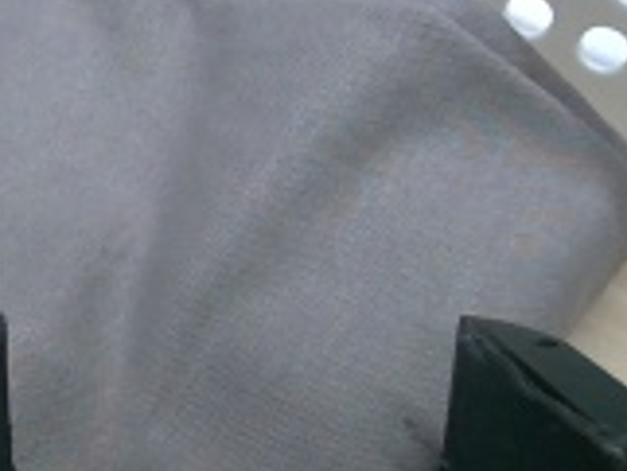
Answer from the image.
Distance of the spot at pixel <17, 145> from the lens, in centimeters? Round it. 15 centimeters.
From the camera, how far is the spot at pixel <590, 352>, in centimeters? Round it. 16 centimeters.
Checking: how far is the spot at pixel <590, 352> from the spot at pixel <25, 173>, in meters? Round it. 0.11 meters.
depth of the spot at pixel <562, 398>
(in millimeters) 82 millimeters.
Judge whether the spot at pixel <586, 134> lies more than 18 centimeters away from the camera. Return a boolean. False
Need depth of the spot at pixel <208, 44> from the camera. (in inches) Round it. 6 inches.
